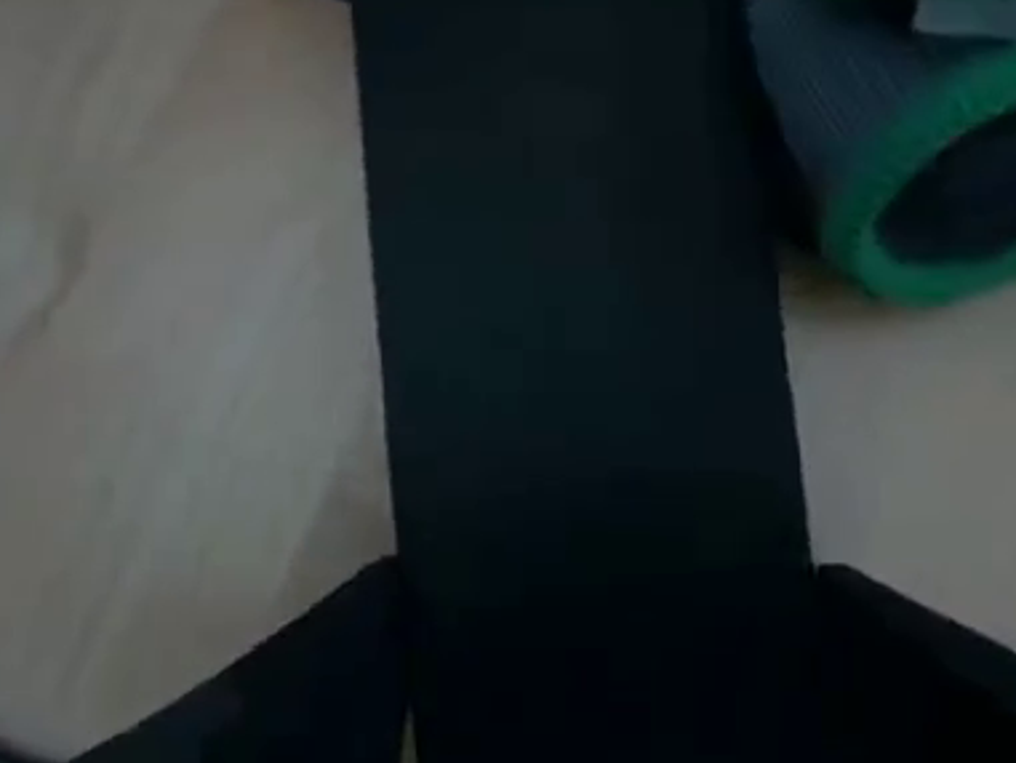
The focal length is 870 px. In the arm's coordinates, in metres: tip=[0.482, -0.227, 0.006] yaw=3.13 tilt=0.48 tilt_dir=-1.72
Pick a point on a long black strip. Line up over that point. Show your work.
Long black strip: at (590, 428)
Going straight down, the gripper lands at: (612, 594)
Gap right in the image ~ -0.003 m
Gap up in the image ~ 0.021 m
Image right, in the arm's axes = (cos(yaw), sin(yaw)) = (cos(3.13), sin(3.13)) = (-1.000, 0.012)
Image up, in the arm's axes = (-sin(yaw), cos(yaw)) = (-0.012, -1.000)
Move = gap right * image right + gap up * image up = -0.003 * (-1.000, 0.012) + 0.021 * (-0.012, -1.000) = (0.003, -0.021) m
Goal = tip + move = (0.482, -0.227) + (0.003, -0.021) = (0.485, -0.248) m
Distance to move = sqrt(0.003**2 + (-0.021)**2) = 0.021 m
Lined up before the move (within 0.02 m)? 0.021 >= 0.02, so no
